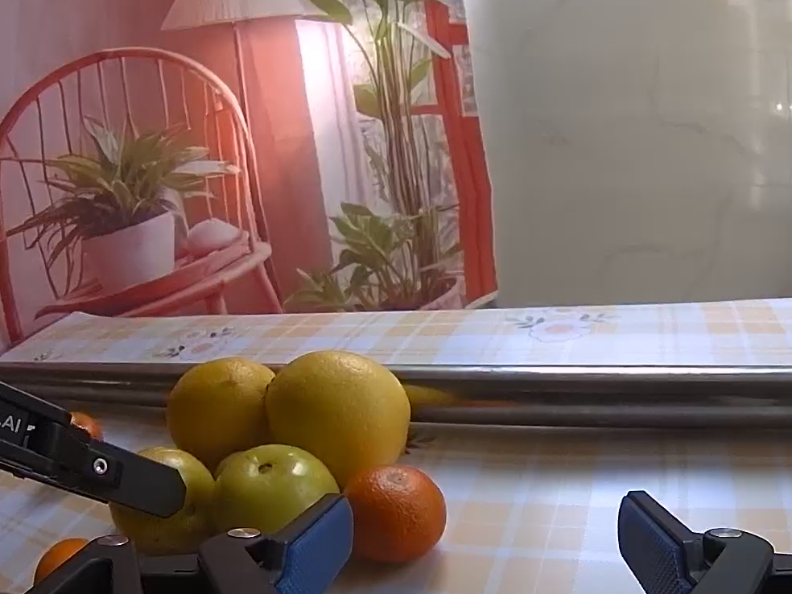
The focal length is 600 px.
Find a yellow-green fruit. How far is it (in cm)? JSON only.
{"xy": [332, 404], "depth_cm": 23.0}
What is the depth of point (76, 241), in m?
0.658
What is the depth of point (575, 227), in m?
1.318
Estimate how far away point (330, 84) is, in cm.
88.3
